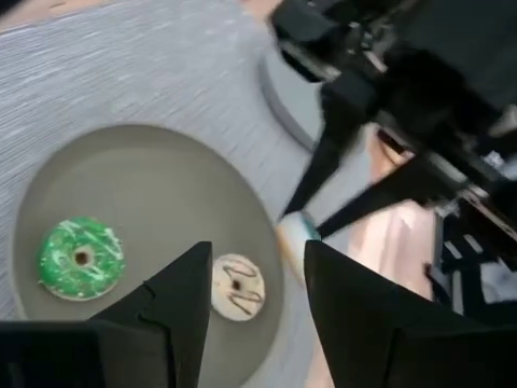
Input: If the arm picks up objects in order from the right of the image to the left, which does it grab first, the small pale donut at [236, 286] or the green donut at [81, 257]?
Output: The small pale donut.
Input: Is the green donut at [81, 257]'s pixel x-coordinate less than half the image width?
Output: Yes.
